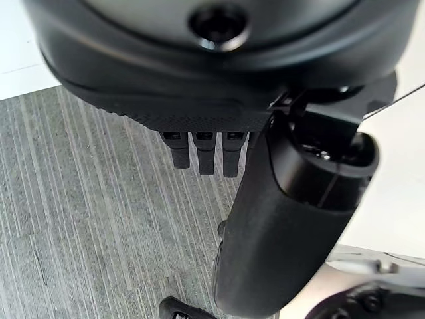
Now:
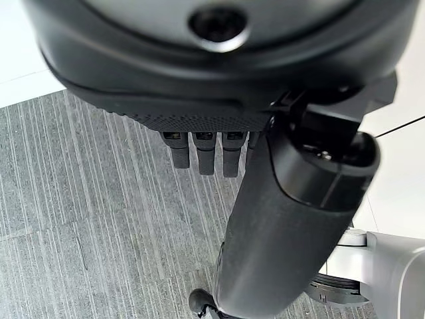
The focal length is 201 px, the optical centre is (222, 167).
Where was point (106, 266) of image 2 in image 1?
[68, 280]
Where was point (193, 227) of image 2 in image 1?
[162, 233]
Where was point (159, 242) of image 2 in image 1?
[126, 251]
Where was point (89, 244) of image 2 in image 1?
[49, 258]
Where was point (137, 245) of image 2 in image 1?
[102, 256]
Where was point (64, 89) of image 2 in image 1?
[22, 94]
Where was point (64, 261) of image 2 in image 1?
[20, 277]
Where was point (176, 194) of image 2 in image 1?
[143, 200]
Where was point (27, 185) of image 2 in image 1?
out of view
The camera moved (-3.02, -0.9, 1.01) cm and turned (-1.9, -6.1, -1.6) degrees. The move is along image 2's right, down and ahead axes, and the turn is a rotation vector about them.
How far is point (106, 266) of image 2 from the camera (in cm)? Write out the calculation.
Same point in image 1: (68, 280)
Lens distortion: small
With the camera's turn undone = (68, 280) rotated by (1.9, 6.1, 1.6) degrees = (99, 260)
Disparity in x = 99 - 106 = -7 px, too small to triangulate
Depth by eye: about 58.4 cm
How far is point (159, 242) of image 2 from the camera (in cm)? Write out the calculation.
Same point in image 1: (126, 251)
Lens distortion: small
With the camera's turn undone = (126, 251) rotated by (1.9, 6.1, 1.6) degrees = (150, 238)
Disparity in x = 150 - 159 = -9 px, too small to triangulate
Depth by eye: about 58.1 cm
